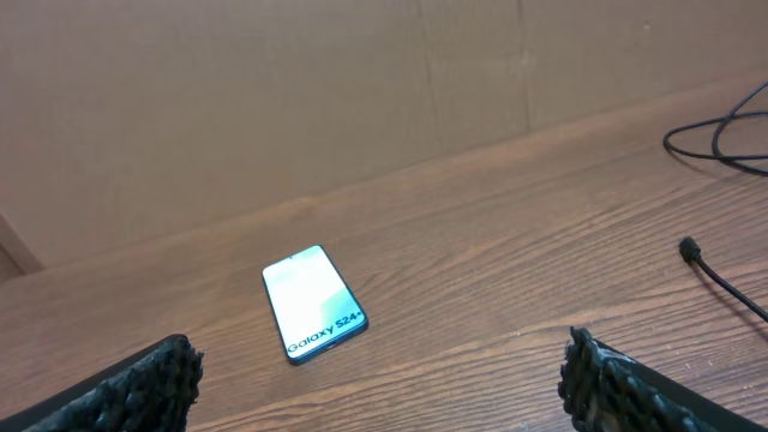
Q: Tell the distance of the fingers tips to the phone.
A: 272 millimeters
